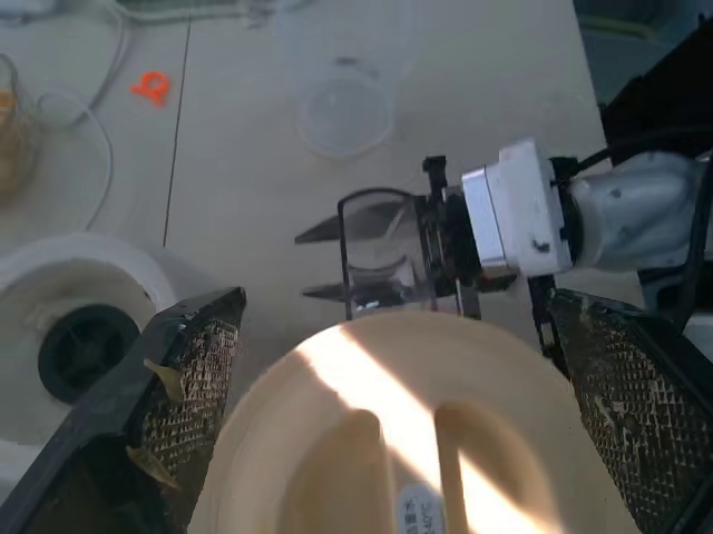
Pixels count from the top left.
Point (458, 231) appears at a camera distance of 210 mm.
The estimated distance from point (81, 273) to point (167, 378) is 162 mm.
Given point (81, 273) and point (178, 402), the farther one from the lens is point (81, 273).
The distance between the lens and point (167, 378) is 63 mm.
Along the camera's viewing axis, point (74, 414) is 59 mm out.
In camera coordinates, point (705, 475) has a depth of 57 mm.
